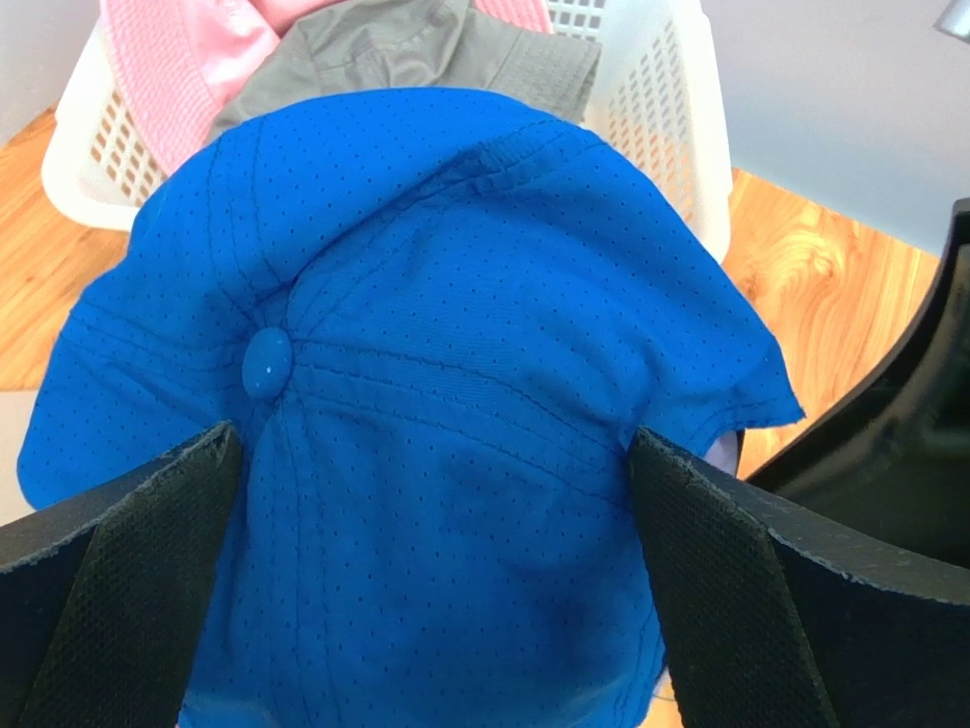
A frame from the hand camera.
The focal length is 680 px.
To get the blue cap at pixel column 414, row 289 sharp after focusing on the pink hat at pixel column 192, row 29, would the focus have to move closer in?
yes

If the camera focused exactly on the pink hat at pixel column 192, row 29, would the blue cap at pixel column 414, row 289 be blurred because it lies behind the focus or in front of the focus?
in front of the focus

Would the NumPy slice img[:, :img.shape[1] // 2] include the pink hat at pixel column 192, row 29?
yes

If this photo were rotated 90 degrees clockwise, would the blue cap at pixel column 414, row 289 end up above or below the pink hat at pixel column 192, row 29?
below

